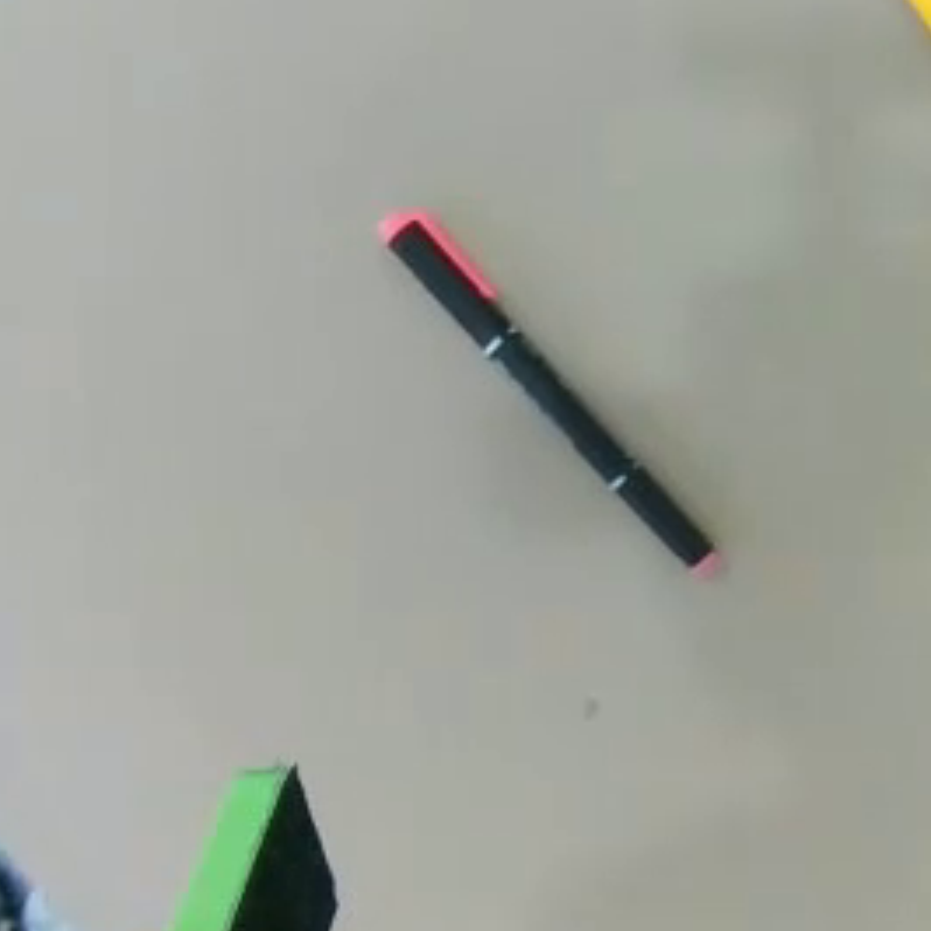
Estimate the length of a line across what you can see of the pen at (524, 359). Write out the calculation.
Real size ≈ 13.7 cm
Endpoints: (395, 215), (713, 569)
Size in the image = √((713 - 395)² + (569 - 215)²) = 476 px
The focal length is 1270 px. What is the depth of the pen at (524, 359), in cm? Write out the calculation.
Depth = focal length · real size / size in the image = 1270 · 13.7 / 476 = 36.6 cm
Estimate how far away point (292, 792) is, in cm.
13.9
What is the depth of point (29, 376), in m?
0.402
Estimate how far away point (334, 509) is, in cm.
38.8
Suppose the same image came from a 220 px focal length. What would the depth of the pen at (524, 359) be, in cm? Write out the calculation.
Depth = focal length · real size / size in the image = 220 · 13.7 / 476 = 6.3 cm
